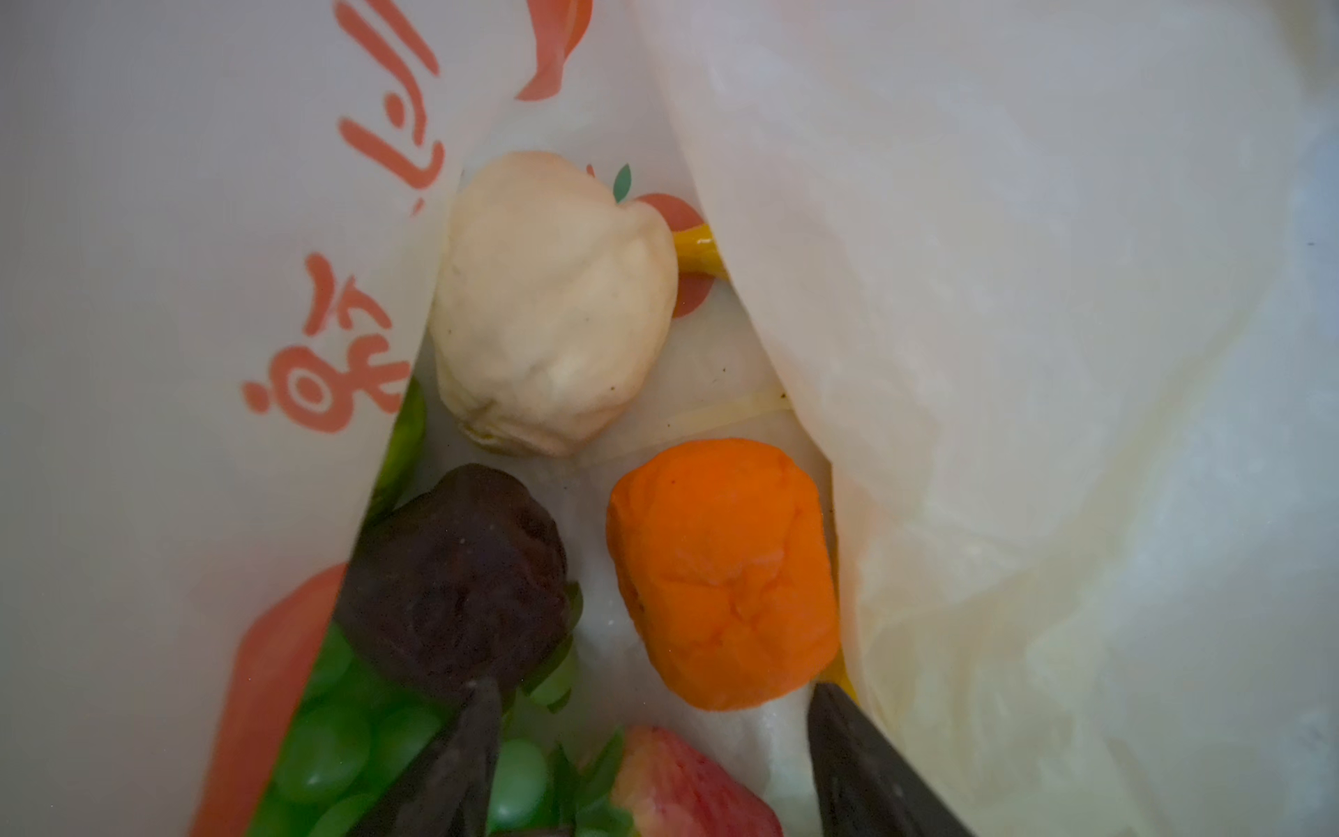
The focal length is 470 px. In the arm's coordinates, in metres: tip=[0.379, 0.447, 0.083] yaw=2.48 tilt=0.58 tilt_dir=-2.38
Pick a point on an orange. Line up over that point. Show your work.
Orange: at (724, 572)
Where the gripper would land: (639, 658)
Offset right in the image ≈ 0.020 m
Offset up in the image ≈ 0.022 m
Image right, in the arm's axes = (cos(yaw), sin(yaw)) = (cos(2.48), sin(2.48)) = (-0.789, 0.614)
Image up, in the arm's axes = (-sin(yaw), cos(yaw)) = (-0.614, -0.789)
Move = offset right × image right + offset up × image up = 0.020 × (-0.789, 0.614) + 0.022 × (-0.614, -0.789) = (-0.029, -0.005) m
Goal = tip + move = (0.379, 0.447) + (-0.029, -0.005) = (0.350, 0.442) m
Length of the move = √((-0.029)² + (-0.005)²) = 0.029 m
Lined up to begin with (within 0.02 m)? 0.029 ≥ 0.02, so no
